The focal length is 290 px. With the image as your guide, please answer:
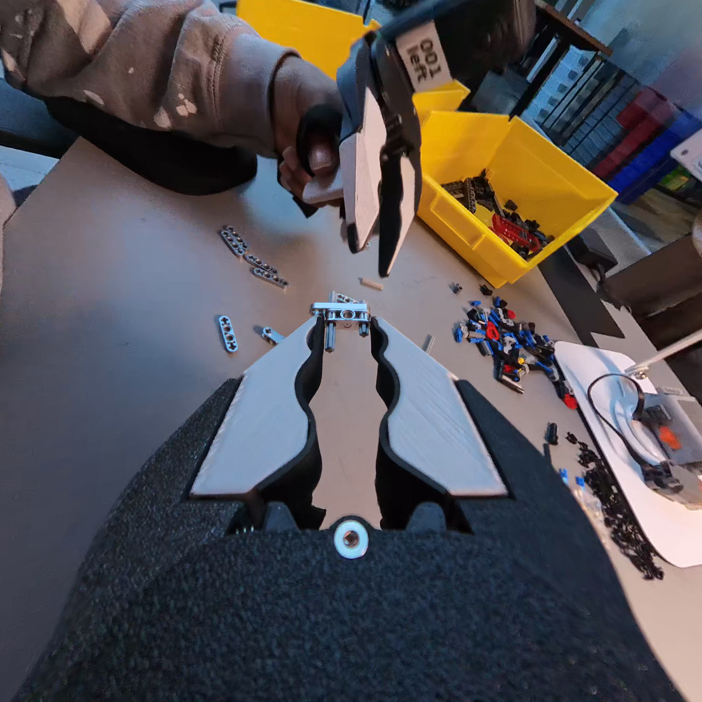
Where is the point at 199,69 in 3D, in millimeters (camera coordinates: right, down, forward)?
(-121, -224, 235)

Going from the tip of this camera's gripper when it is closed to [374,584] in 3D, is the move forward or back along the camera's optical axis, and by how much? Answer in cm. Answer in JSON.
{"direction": "back", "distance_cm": 10.6}

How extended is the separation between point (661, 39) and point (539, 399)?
580.2 cm

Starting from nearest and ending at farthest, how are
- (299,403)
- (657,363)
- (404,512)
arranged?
1. (299,403)
2. (404,512)
3. (657,363)

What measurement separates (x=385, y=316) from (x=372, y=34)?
7.77 inches

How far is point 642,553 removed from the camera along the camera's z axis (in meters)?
0.24

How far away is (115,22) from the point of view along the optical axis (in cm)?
22.3

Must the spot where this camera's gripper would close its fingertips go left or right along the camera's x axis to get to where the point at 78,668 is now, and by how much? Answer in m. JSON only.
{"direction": "left", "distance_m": 0.038}

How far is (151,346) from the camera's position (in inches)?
7.60

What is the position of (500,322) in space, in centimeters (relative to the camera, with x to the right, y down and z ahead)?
(17.2, -3.3, 33.8)

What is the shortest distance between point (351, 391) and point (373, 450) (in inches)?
1.82

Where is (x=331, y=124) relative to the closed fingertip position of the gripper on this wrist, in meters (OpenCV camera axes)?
(-0.013, -0.134, 0.040)

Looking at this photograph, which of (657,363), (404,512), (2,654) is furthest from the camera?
(657,363)

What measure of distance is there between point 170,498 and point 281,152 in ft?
0.94

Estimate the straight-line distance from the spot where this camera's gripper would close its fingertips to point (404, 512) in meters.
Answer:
0.13

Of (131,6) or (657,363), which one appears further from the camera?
(657,363)

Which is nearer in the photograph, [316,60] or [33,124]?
[33,124]

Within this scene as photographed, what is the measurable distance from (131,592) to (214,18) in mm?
357

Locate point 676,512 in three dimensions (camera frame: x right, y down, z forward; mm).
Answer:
(306, 152, 277)

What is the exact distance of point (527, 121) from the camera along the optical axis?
4.59 meters

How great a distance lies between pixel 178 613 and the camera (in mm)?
43

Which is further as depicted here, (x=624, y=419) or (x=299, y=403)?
(x=624, y=419)

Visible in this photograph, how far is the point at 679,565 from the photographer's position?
9.65 inches

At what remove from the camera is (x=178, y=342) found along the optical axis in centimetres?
20.1

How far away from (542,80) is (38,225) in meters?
3.68

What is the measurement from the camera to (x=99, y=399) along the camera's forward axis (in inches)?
6.60

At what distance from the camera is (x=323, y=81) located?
0.716 feet
